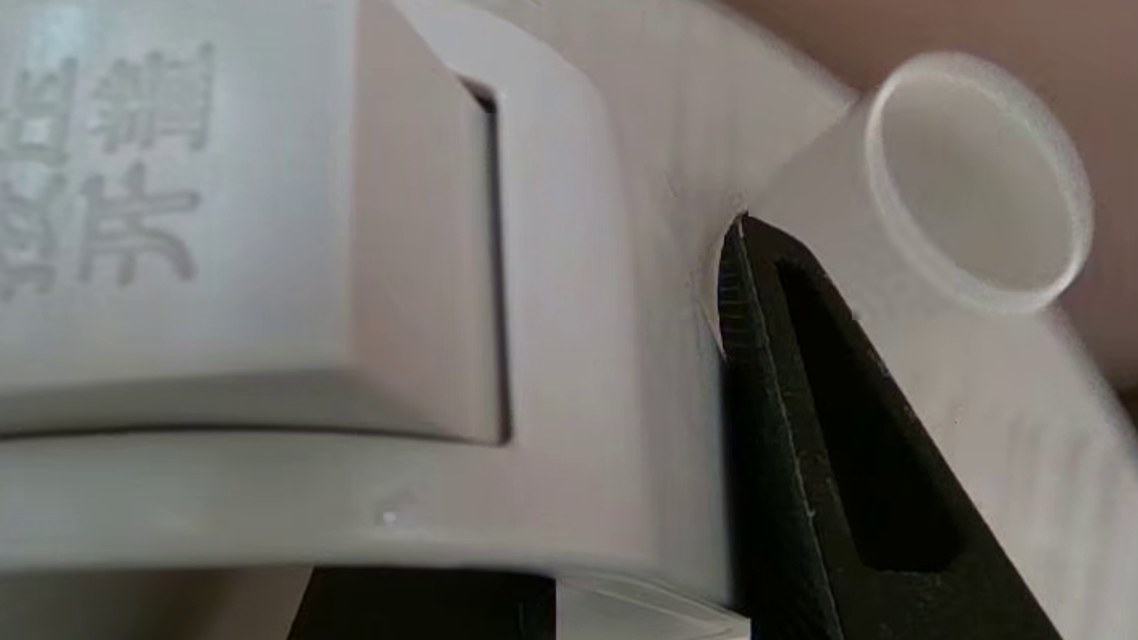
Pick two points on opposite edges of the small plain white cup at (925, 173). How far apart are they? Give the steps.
Actual span ≈ 7.8 cm
Endpoints: (842, 118), (1076, 274)
Span in pixels = sqrt((1076 - 842)^2 + (274 - 118)^2) = 281 px
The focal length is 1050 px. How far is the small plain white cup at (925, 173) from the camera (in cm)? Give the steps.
Distance from the camera = focal length * actual span / span in pixels = 1050 * 7.8 / 281 = 29.1 cm
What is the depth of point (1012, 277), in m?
0.298
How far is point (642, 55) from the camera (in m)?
0.396
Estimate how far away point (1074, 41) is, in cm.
43.0
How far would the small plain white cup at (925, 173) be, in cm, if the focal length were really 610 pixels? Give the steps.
Distance from the camera = focal length * actual span / span in pixels = 610 * 7.8 / 281 = 16.9 cm
